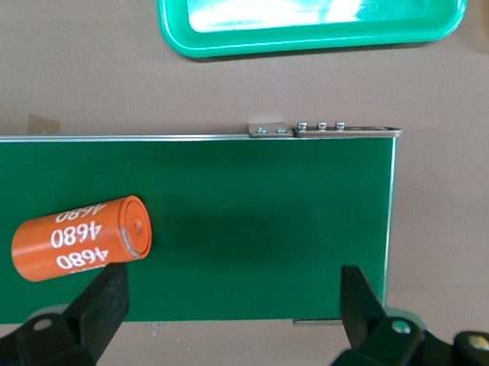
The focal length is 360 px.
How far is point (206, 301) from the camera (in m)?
0.289
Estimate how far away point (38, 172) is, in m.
0.268
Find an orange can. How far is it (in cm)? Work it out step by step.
Location: (82, 238)
Endpoints: (73, 210), (88, 269)
Span in pixels = √((88 - 73)² + (269 - 210)²) = 61 px
True span ≈ 4.4 cm
Depth = focal length × true span / span in pixels = 360 × 4.4 / 61 = 26.0 cm
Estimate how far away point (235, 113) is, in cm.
33.3
